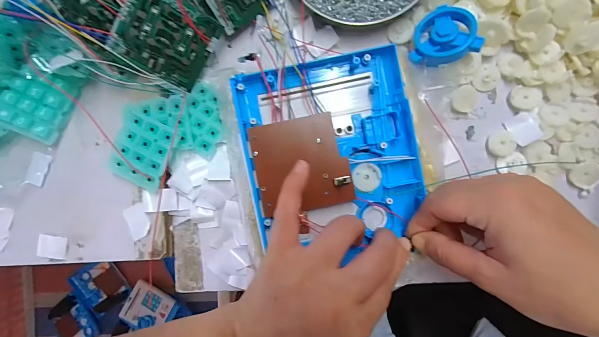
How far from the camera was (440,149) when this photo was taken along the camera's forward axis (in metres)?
0.275

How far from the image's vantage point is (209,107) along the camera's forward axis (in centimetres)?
28.2

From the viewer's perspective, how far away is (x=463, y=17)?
0.254 m

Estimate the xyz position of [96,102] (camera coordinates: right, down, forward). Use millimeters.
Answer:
(-189, -61, 280)

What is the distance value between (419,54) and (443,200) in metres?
0.137

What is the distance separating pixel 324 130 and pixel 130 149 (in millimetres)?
168

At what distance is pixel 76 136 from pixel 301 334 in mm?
270

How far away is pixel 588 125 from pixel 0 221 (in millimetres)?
547

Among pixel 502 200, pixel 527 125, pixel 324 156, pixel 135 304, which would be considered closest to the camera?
pixel 502 200

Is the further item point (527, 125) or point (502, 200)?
point (527, 125)

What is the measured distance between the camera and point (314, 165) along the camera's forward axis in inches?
9.52

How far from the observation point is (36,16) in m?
0.228

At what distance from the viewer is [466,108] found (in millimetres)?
275

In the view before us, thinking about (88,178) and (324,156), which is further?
(88,178)

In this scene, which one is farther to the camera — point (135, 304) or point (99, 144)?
point (135, 304)

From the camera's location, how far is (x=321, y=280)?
179 millimetres

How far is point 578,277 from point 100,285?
1.152m

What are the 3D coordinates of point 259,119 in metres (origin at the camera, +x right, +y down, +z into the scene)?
(-0.033, -0.040, 0.248)

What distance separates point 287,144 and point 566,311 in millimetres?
195

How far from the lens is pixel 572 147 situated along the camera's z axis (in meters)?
0.267

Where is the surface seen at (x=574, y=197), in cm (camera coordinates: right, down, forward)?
(24.7, 2.6, 27.1)

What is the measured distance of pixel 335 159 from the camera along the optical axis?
0.239 meters

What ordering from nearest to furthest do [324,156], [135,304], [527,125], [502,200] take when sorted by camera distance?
[502,200] → [324,156] → [527,125] → [135,304]
